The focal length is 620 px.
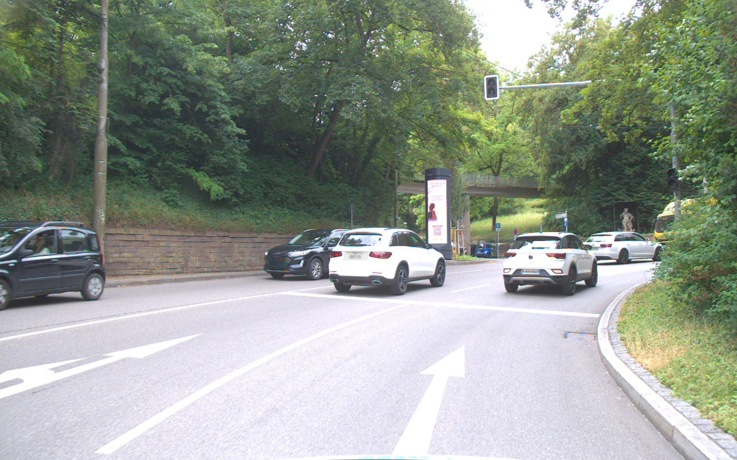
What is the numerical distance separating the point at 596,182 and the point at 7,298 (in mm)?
57218

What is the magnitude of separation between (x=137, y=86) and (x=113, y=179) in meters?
3.44

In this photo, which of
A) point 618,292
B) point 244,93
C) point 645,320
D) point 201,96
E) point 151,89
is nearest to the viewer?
point 645,320

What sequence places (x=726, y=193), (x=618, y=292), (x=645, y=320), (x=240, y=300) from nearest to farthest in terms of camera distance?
(x=726, y=193)
(x=645, y=320)
(x=240, y=300)
(x=618, y=292)

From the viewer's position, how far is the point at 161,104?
23.7 metres

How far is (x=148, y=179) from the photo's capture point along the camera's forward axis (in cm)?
2298

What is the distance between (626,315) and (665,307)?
0.90 m

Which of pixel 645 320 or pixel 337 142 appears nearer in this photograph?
pixel 645 320

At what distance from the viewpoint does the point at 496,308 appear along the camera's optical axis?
13.0 m

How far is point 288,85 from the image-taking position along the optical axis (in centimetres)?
2437

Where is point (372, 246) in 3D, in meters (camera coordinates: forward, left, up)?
(14.95, -0.10, -0.38)

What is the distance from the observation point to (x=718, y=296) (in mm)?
6591

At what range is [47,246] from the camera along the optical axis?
41.3ft

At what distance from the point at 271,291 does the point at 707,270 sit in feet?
35.9

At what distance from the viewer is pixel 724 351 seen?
245 inches

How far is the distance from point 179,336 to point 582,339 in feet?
19.6

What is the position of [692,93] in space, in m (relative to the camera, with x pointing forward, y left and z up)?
(7.74, -4.07, 1.64)

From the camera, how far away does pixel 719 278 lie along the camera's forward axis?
6562 mm

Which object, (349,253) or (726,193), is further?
(349,253)

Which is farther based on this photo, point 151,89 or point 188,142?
point 188,142

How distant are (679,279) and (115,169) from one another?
1914 cm

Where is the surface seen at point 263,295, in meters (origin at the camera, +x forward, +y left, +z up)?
(14.59, 2.46, -1.48)

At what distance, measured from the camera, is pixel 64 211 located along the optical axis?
63.0 feet
